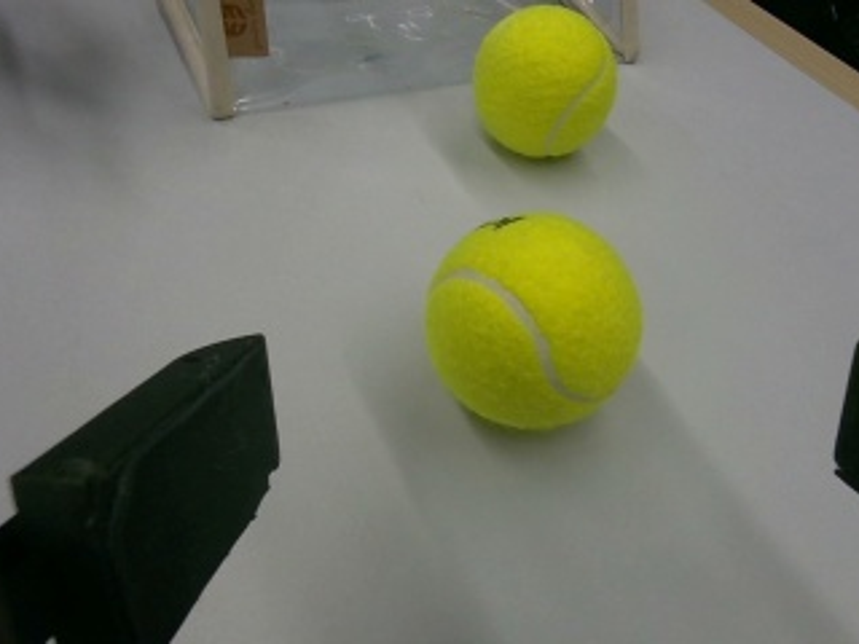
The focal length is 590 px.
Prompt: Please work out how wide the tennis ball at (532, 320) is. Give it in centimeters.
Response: 6.1 cm

